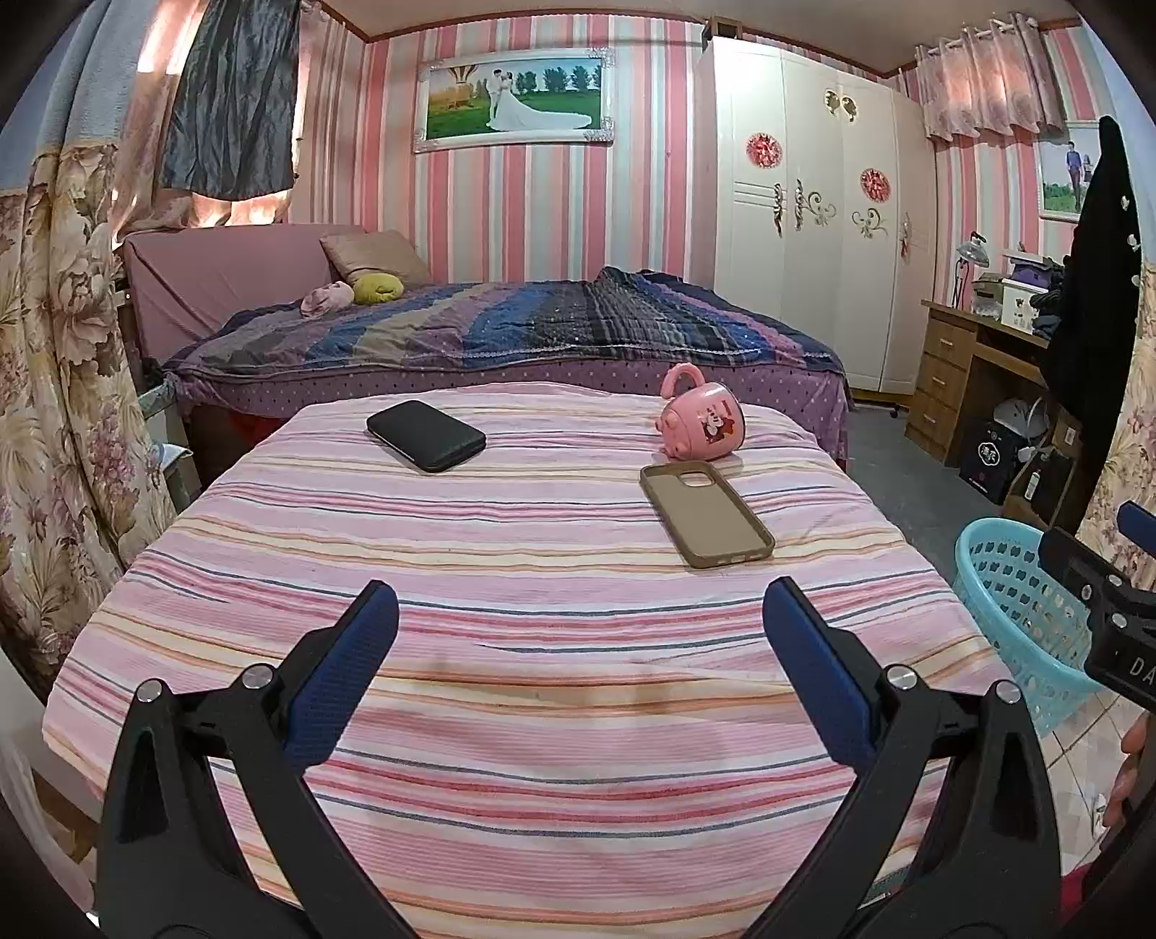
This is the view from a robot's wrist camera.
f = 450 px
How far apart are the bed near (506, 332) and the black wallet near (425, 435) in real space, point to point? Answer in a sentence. In the real scene, the bed and the black wallet are separated by 65.1 cm, point to point.
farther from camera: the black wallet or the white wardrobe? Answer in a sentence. Measured from the camera, the farther of the black wallet and the white wardrobe is the white wardrobe.
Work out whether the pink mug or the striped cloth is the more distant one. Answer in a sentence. Comparing the pink mug with the striped cloth, the object at greater depth is the pink mug.
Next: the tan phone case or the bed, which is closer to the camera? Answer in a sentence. Between the tan phone case and the bed, the one more in the foreground is the tan phone case.
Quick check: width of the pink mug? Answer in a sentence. A gripper closing on the pink mug needs an opening of about 8.4 cm.
